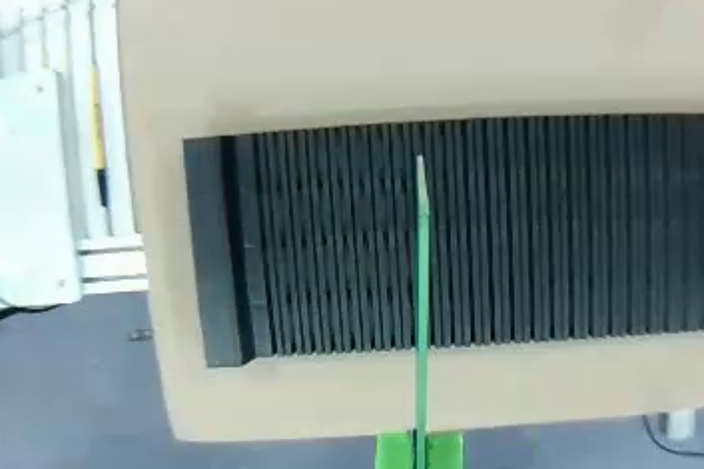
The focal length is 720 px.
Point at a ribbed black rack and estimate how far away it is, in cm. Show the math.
Pixel: (607, 232)
Edge pixels: (491, 117), (505, 344)
Apparent size = sqrt((505 - 491)**2 + (344 - 117)**2) = 227 px
Physical size ~ 17.7 cm
Distance = focal length * physical size / apparent size = 720 * 17.7 / 227 = 56.1 cm
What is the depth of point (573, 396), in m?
0.594
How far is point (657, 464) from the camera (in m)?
1.580
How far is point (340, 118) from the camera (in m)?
0.545
